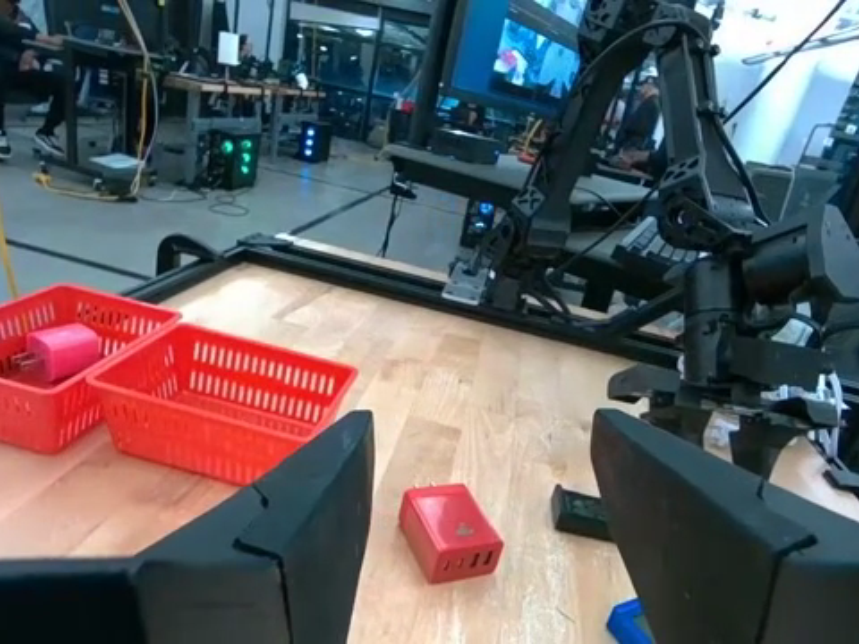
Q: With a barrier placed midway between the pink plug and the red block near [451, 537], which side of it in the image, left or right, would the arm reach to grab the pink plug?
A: Left.
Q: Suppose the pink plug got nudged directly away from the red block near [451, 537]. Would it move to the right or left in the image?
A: Left.
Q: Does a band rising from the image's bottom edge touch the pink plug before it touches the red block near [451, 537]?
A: No.
